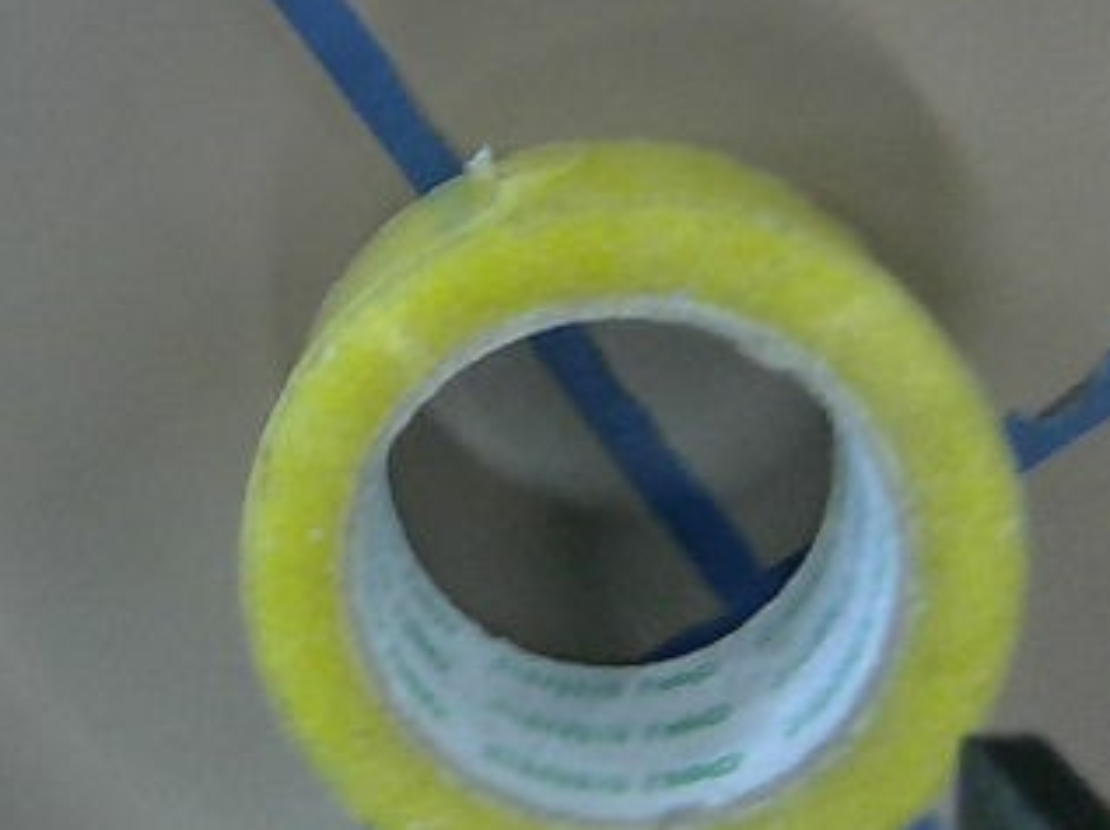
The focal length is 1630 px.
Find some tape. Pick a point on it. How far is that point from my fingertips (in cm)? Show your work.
Where the fingertips would meet: at (449, 779), depth ≈ 16.0 cm
Tape: at (716, 779), depth ≈ 24.9 cm
Forward = object depth - fingertip depth = 24.9 - 16.0 = 8.9 cm
Right of the fingertips ≈ 4.7 cm
Down from the fingertips ≈ 3.2 cm
Distance = sqrt(forward^2 + right^2 + down^2) = sqrt(8.9^2 + 4.7^2 + 3.2^2) = 10.6 cm
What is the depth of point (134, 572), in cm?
29.6
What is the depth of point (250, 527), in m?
0.241
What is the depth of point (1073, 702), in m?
0.283
